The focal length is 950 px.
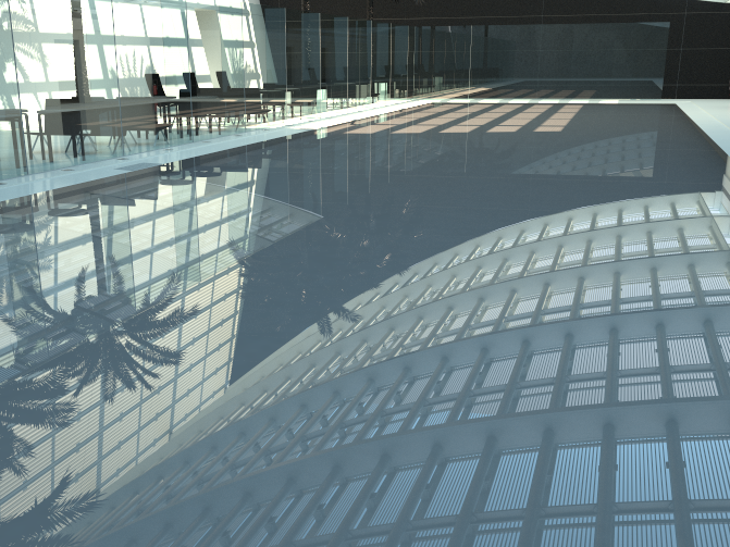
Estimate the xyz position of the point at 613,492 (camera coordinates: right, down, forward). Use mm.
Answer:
(938, 823, 3549)

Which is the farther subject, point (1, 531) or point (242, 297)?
point (242, 297)

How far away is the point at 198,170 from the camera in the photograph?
14.5 m

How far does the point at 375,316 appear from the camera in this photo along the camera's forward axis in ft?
20.0

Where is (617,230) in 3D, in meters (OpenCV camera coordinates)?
(2.39, -0.39, 9.31)

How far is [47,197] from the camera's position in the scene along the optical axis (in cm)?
1161

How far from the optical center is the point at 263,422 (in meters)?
4.23

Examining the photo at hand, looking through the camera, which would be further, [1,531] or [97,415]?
[97,415]

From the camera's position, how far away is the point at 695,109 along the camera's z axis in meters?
30.8

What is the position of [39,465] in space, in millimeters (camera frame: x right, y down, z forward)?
(-1319, 772, 3721)

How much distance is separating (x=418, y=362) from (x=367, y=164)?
10317 millimetres

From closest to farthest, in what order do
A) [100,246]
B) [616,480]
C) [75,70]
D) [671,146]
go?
[616,480] < [100,246] < [75,70] < [671,146]

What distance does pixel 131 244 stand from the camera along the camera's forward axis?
857cm

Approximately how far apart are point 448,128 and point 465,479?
1990 centimetres

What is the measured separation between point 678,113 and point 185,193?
2055cm

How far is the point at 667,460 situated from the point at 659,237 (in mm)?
5362

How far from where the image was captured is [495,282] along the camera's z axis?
7.08 meters

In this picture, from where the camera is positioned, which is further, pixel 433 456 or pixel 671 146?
pixel 671 146

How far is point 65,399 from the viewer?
451 cm

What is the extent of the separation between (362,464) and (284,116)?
20.9 meters

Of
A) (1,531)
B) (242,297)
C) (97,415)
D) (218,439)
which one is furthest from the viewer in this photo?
(242,297)

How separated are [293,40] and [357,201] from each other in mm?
14172

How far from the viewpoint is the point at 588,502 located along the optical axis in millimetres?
3453
